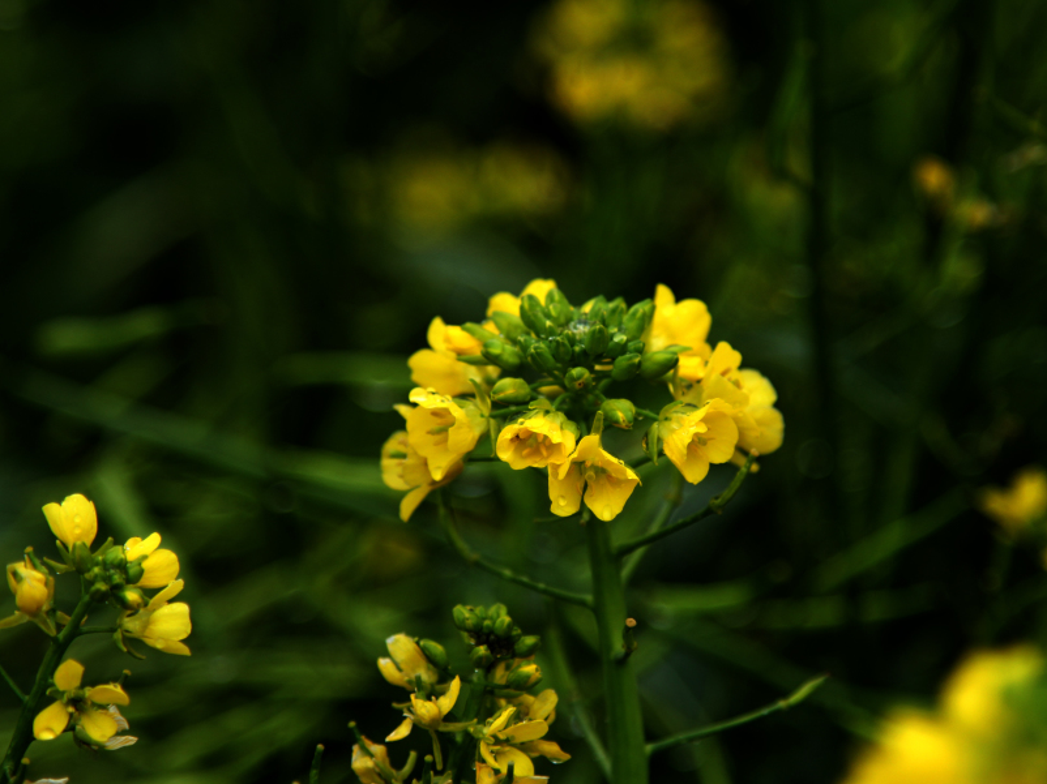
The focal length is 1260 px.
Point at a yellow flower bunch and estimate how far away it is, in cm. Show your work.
Pixel: (578, 395)
Opposite edges: (397, 407), (770, 384)
Span in the image = √((770 - 397)² + (407 - 384)²) = 374 px
Physical span ≈ 5.5 cm
Distance from the camera = focal length · physical span / span in the image = 1260 · 5.5 / 374 = 18.5 cm
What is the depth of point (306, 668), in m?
0.33
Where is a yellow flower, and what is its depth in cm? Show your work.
Pixel: (739, 398)
Opposite edges: (706, 360), (780, 446)
Span in the image = √((780 - 706)² + (446 - 360)²) = 113 px
Physical span ≈ 1.7 cm
Distance from the camera = focal length · physical span / span in the image = 1260 · 1.7 / 113 = 19.0 cm
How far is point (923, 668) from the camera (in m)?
0.33
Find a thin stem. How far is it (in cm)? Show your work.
Pixel: (739, 719)
Opposite edges: (646, 753), (827, 678)
Span in the image = √((827 - 646)² + (753 - 678)²) = 196 px
Physical span ≈ 2.9 cm
Distance from the camera = focal length · physical span / span in the image = 1260 · 2.9 / 196 = 18.6 cm
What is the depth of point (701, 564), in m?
0.38
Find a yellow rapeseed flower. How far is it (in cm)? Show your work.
Pixel: (410, 470)
Opposite edges: (396, 406), (422, 502)
Span in the image = √((422 - 396)² + (502 - 406)²) = 99 px
Physical span ≈ 1.5 cm
Distance from the camera = focal length · physical span / span in the image = 1260 · 1.5 / 99 = 19.1 cm
